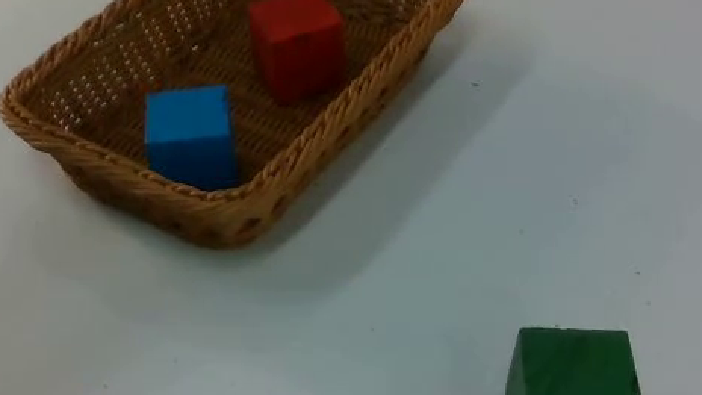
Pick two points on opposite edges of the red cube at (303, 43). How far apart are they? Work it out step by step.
Real size ~ 6.1 cm
Edge pixels: (254, 57), (343, 32)
Size in pixels = sqrt((343 - 254)**2 + (57 - 32)**2) = 92 px
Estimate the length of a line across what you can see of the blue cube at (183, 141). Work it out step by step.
Real size ~ 4.8 cm
Edge pixels: (146, 146), (231, 135)
Size in pixels = sqrt((231 - 146)**2 + (146 - 135)**2) = 86 px
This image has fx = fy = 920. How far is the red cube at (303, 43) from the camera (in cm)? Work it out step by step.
Depth = focal length * real size / size in pixels = 920 * 6.1 / 92 = 61.0 cm
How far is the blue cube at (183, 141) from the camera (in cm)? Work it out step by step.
Depth = focal length * real size / size in pixels = 920 * 4.8 / 86 = 51.3 cm
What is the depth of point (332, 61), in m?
0.599
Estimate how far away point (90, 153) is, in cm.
51.3
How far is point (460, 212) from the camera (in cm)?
55.2
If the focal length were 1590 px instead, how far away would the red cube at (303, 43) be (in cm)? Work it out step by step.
Depth = focal length * real size / size in pixels = 1590 * 6.1 / 92 = 105.4 cm
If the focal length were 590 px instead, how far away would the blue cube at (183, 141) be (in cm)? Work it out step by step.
Depth = focal length * real size / size in pixels = 590 * 4.8 / 86 = 32.9 cm
